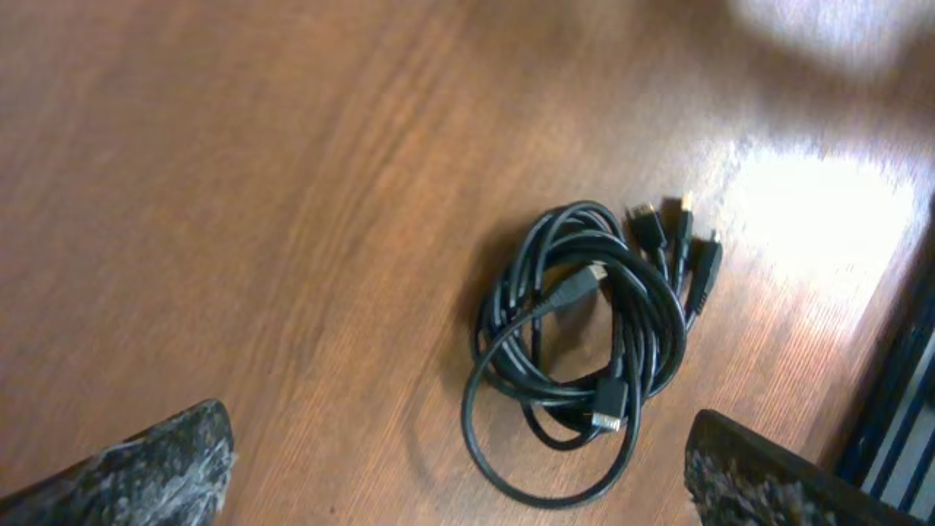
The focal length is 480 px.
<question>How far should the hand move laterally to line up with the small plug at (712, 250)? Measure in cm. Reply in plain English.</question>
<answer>To line the gripper up with the small plug at (712, 250), it needs to move 13.8 centimeters to the right.</answer>
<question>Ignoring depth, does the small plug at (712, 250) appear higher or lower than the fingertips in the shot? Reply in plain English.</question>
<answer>The small plug at (712, 250) is higher in the shot.</answer>
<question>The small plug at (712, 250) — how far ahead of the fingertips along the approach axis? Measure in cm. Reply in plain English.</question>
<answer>The gripper's remaining advance to be level with the small plug at (712, 250) is 17.3 centimeters.</answer>
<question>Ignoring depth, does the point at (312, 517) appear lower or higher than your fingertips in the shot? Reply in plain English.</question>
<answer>In the shot, the point at (312, 517) appears lower than the fingertips.</answer>
